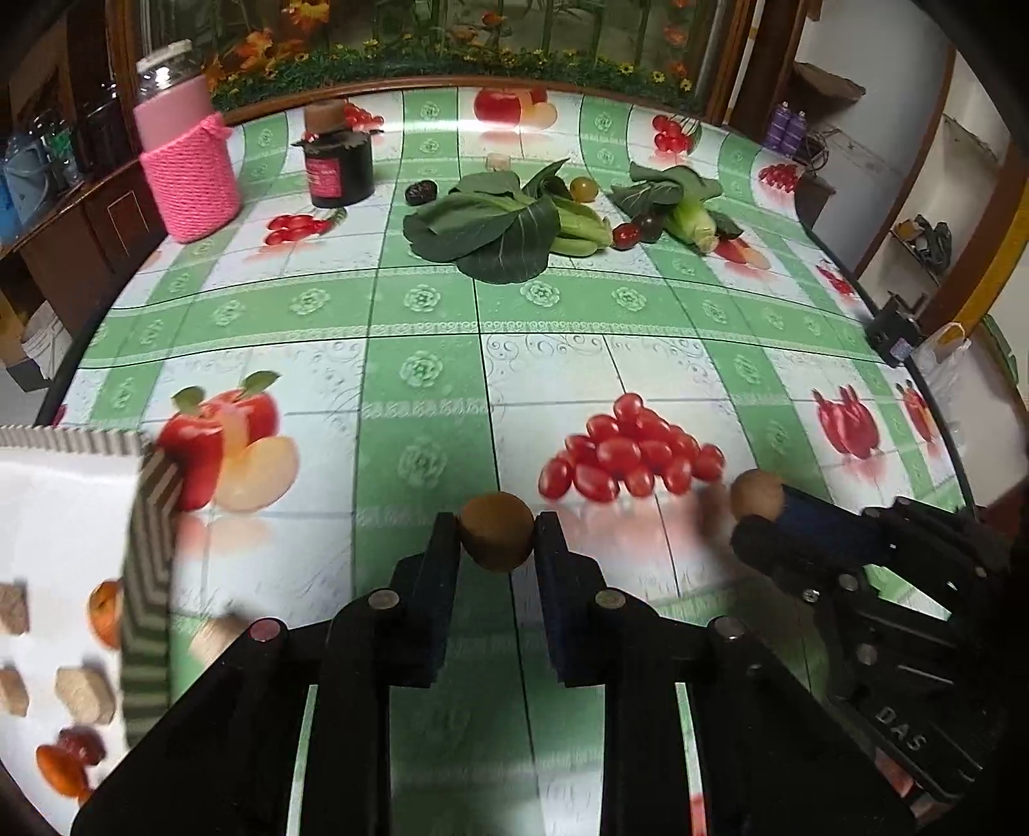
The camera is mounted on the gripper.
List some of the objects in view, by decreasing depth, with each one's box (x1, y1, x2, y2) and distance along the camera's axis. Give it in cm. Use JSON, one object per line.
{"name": "red cherry tomato", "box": [613, 392, 644, 424], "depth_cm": 18.4}
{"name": "red cherry tomato", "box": [586, 414, 620, 444], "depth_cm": 17.6}
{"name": "red cherry tomato", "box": [669, 425, 700, 462], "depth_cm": 17.6}
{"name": "red cherry tomato", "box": [639, 440, 674, 475], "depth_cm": 17.1}
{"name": "red cherry tomato", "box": [693, 444, 725, 482], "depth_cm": 17.1}
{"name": "red cherry tomato", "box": [565, 434, 597, 466], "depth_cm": 17.0}
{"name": "red cherry tomato", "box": [596, 436, 642, 478], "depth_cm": 16.9}
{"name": "red cherry tomato", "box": [662, 457, 693, 495], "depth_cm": 16.6}
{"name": "red cherry tomato", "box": [624, 466, 655, 498], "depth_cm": 16.3}
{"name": "red cherry tomato", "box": [573, 464, 619, 503], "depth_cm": 16.1}
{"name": "red cherry tomato", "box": [538, 458, 572, 500], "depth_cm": 16.1}

